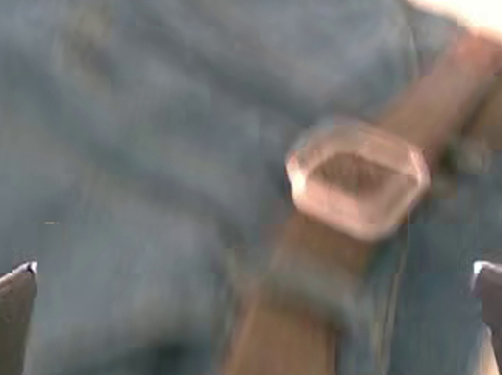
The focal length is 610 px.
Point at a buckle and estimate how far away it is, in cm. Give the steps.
Pixel: (357, 176)
Edge pixels: (293, 147), (413, 205)
Size in the image = sqrt((413 - 293)^2 + (205 - 147)^2) = 133 px
Actual size ≈ 5.1 cm
Depth = focal length * actual size / size in the image = 610 * 5.1 / 133 = 23.4 cm
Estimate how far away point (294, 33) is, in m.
0.33
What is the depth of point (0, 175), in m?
0.21
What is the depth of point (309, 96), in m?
0.28
